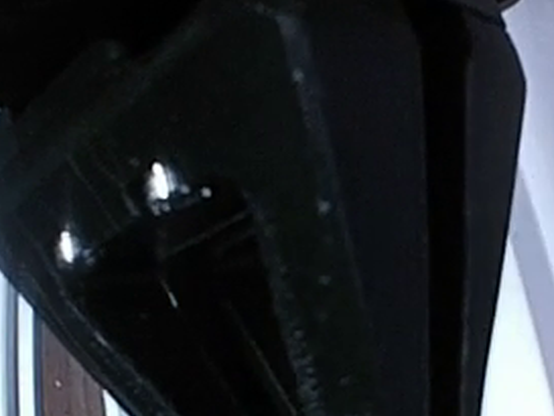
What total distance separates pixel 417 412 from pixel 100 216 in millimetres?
42

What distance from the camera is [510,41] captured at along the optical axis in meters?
0.088

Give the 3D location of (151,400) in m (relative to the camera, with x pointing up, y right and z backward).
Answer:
(-0.025, -0.017, -0.086)

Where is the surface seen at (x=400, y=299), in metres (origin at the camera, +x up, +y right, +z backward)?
(-0.009, 0.012, -0.066)

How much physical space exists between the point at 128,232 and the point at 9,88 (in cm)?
2.6

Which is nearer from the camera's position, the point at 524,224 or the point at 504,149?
the point at 504,149

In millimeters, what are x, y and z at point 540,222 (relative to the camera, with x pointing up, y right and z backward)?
(-5, 111, -276)

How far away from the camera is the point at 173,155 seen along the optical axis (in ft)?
0.223

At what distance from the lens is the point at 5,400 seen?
313 mm

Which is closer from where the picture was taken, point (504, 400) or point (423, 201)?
point (423, 201)

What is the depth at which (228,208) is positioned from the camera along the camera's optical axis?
0.079 m

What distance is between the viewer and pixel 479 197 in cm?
8.1

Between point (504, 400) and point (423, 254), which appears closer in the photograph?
point (423, 254)

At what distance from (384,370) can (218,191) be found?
0.97 inches

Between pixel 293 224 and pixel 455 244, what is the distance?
0.026m

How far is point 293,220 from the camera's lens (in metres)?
0.062

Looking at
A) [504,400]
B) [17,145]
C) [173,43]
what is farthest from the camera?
[504,400]

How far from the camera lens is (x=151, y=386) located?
86 mm

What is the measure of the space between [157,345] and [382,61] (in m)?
0.049

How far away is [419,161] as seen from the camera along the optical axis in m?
0.068

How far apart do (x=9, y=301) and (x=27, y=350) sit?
2.9cm

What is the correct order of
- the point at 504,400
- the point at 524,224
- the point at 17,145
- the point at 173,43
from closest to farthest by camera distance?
1. the point at 173,43
2. the point at 17,145
3. the point at 504,400
4. the point at 524,224

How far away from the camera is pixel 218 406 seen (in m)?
0.090
